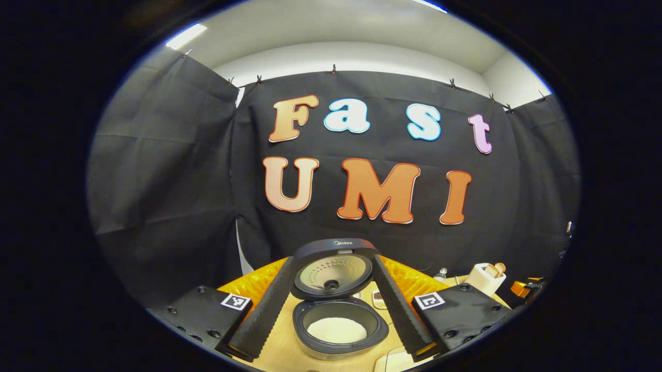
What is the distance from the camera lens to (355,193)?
735 mm

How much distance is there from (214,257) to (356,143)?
41.34 inches

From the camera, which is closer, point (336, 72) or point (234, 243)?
point (336, 72)

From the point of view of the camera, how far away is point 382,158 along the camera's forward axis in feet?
2.289

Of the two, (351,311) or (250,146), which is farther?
(250,146)

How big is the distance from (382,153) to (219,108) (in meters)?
1.034

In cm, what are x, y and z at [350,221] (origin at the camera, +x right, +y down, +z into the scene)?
(8.4, 16.8, 75.0)

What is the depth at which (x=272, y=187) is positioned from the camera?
2.825ft

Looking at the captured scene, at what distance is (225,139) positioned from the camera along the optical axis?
2.810 feet

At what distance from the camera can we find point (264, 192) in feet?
2.961

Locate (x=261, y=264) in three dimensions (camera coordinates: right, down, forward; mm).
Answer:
(-510, 616, 1010)

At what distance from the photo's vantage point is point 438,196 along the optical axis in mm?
628

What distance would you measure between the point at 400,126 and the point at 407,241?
60.3cm

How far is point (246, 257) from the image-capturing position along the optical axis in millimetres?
962

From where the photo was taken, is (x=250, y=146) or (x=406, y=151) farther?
(x=250, y=146)

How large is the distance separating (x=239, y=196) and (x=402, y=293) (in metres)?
1.069

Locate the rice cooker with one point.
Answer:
(338, 330)

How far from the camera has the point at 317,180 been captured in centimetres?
78.5
